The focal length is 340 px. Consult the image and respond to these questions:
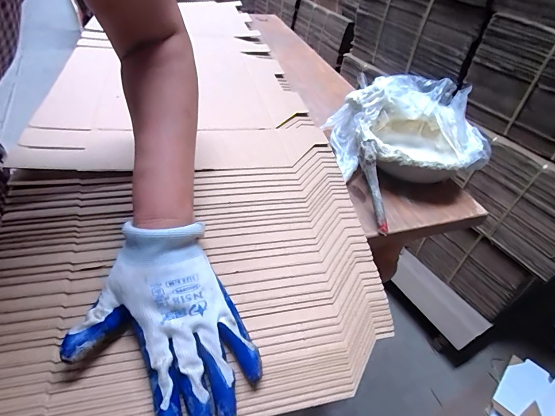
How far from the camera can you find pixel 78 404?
0.909ft

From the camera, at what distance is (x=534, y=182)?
913 millimetres

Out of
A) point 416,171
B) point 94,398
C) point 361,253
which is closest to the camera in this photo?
point 94,398

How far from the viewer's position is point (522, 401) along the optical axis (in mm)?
926

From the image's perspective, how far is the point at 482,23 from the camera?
90.8 cm

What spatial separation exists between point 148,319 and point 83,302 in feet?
0.255

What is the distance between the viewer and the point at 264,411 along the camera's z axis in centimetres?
30.6

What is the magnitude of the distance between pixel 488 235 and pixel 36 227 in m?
1.142

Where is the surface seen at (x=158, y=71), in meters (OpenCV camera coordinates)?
(-0.121, -0.140, 0.346)

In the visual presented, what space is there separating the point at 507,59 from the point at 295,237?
86.1 centimetres

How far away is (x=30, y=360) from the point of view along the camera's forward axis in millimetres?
290

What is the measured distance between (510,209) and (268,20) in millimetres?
1065

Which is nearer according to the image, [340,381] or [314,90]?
[340,381]

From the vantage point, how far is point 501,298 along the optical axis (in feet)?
3.625

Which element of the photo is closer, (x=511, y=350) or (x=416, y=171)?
(x=416, y=171)

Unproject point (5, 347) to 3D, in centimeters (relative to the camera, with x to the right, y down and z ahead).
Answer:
(-23.4, 12.0, 29.2)

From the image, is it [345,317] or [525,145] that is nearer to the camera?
[345,317]

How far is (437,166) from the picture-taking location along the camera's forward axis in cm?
52.0

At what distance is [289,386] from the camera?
0.318 metres

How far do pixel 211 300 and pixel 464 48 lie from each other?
41.12 inches

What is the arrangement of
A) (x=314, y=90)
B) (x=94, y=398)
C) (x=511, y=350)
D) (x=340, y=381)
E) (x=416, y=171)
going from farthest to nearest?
(x=511, y=350) > (x=314, y=90) > (x=416, y=171) > (x=340, y=381) > (x=94, y=398)

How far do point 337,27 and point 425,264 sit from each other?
1382 millimetres

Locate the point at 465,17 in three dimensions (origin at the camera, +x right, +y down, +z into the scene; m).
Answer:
(0.523, -0.531, 0.943)
